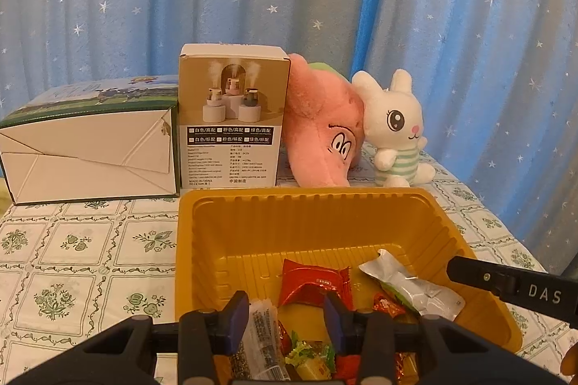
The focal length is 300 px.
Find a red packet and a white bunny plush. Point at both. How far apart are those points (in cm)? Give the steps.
Red packet: pixel (305, 285), depth ≈ 25.6 cm
White bunny plush: pixel (393, 127), depth ≈ 38.4 cm
Gap across the image ≈ 22.6 cm
Depth gap = 38.4 - 25.6 = 12.8 cm
Total distance = sqrt(gap across the image^2 + depth gap^2) = sqrt(22.6^2 + 12.8^2) = 26.0 cm
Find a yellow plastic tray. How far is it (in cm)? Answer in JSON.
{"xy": [235, 235], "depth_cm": 29.5}
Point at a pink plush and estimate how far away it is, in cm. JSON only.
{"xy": [323, 108], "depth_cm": 39.2}
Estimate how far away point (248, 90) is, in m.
0.338
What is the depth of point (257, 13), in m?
0.514
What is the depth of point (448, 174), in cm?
55.4
